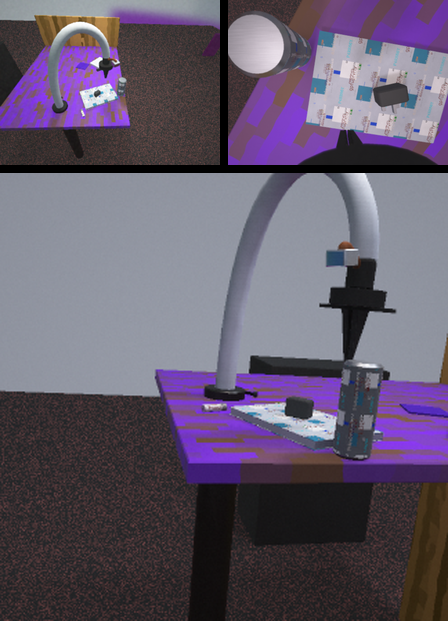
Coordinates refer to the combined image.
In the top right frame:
dist the can seen at (264, 45) to the book seen at (371, 69) (m): 0.168
viewer distance to the can seen at (264, 45) (m): 0.121
farther target (the plug seen at (390, 95), the spot at (439, 36)): spot at (439, 36)
the book seen at (371, 69)/the spot at (300, 0) farther from lens: spot at (300, 0)
est. distance the spot at (369, 66) to the plug seen at (390, 95) (m): 0.057
dist the spot at (308, 73) to the spot at (391, 33) (m): 0.152
